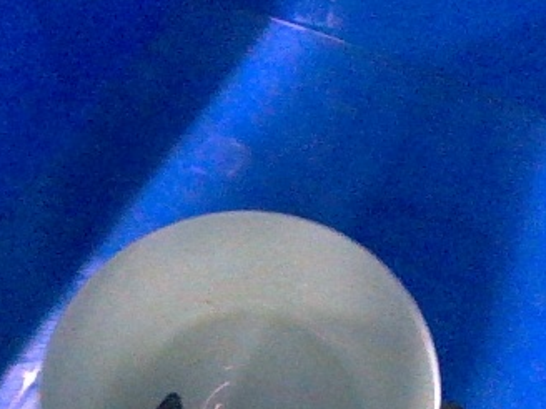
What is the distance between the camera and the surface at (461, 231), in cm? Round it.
31 cm
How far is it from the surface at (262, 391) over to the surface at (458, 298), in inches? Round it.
4 in
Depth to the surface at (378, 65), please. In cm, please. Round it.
37 cm
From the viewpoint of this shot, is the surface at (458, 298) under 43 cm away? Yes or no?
yes
